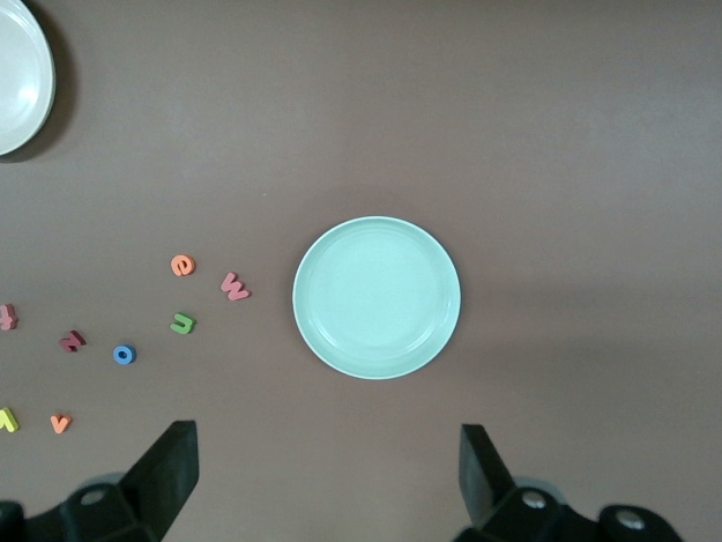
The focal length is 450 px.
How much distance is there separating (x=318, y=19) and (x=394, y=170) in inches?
7.47

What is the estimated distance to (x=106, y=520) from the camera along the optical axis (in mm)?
98

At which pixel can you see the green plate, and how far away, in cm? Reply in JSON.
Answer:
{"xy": [377, 297], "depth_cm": 54.9}

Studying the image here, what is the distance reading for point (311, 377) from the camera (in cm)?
57.7

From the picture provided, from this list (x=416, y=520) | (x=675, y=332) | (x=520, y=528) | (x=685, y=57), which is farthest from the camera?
(x=416, y=520)

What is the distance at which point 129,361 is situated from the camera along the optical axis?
0.58m

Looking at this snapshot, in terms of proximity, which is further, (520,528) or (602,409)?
(602,409)

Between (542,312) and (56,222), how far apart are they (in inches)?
24.25

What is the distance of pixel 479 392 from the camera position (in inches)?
22.46

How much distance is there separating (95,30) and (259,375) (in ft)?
1.49

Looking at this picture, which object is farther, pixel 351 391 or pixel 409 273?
pixel 351 391

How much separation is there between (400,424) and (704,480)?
0.40m

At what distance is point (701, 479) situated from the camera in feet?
1.90

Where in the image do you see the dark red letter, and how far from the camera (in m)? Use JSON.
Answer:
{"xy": [71, 340], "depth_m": 0.576}

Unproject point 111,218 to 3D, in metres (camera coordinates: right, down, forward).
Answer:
(-0.310, -0.065, 0.552)

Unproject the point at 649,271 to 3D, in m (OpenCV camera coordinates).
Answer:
(0.350, 0.000, 0.536)

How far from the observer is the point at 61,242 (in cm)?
55.9

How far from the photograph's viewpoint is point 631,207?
524 mm

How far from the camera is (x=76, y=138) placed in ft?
1.76
